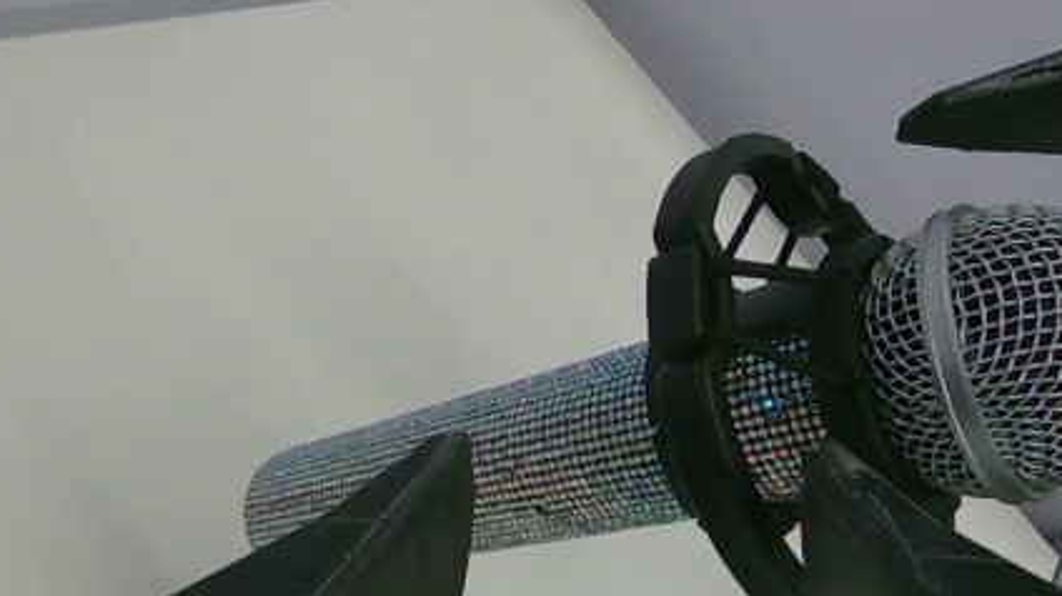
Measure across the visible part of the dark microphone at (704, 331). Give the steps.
Actual span ≈ 6.6 cm
Opposite edges: (698, 158), (711, 531)
Span in pixels = √((711 - 698)² + (531 - 158)²) = 373 px
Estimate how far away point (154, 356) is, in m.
0.47
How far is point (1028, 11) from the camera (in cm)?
76.6
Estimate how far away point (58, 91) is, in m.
0.52
